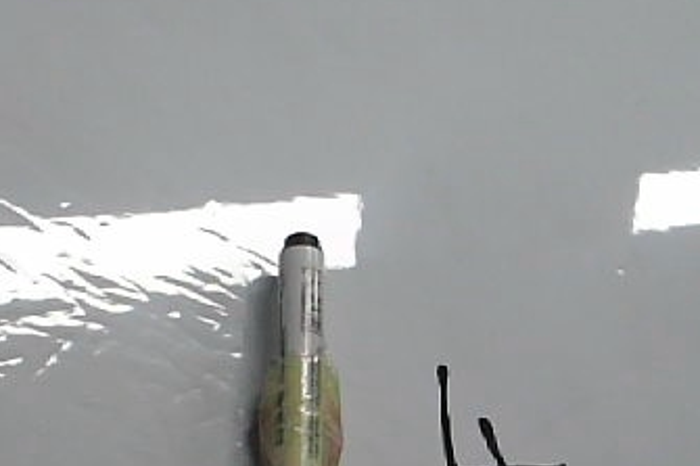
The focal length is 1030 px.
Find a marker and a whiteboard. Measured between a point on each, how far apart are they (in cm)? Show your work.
Marker: pixel (301, 400), depth ≈ 32.5 cm
Whiteboard: pixel (621, 141), depth ≈ 46.5 cm
Difference across the image ≈ 17.8 cm
Depth difference = 46.5 − 32.5 = 14.0 cm
Distance = √(difference across the image² + depth difference²) = √(17.8² + 14.0²) = 22.6 cm
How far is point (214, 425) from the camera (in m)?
0.337
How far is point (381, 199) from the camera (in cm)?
39.8
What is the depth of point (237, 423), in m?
0.341
